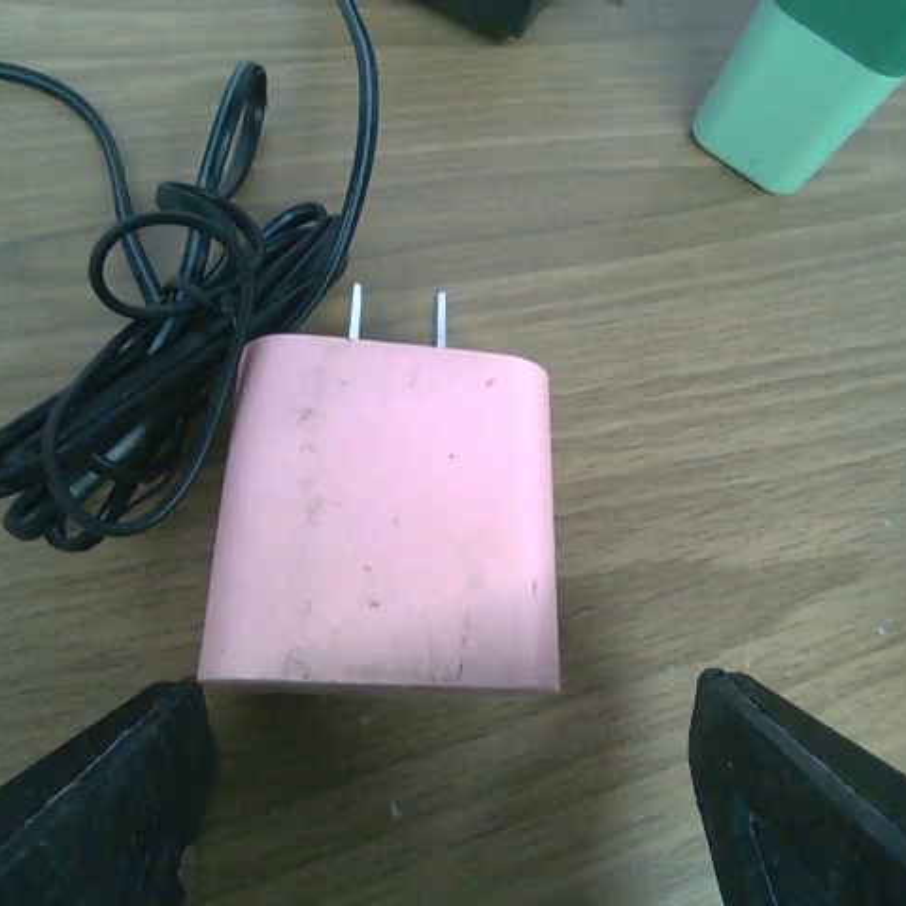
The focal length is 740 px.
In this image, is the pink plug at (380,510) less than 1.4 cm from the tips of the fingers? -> no
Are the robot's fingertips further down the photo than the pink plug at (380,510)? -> yes
